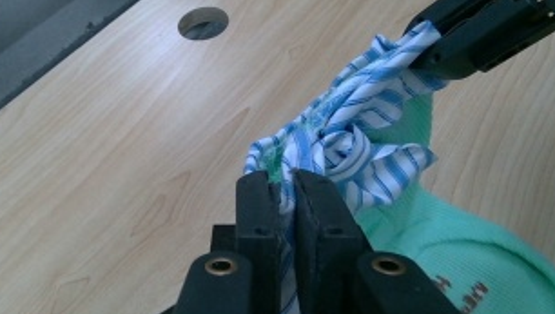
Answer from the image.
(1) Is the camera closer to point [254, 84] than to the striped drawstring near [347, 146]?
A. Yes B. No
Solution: B
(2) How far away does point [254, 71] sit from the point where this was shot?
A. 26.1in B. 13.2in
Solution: B
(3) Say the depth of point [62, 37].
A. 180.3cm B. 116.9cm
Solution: B
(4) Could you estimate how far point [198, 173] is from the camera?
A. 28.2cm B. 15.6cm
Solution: A
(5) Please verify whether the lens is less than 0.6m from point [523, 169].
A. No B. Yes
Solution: B
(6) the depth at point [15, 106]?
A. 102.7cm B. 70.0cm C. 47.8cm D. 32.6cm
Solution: D
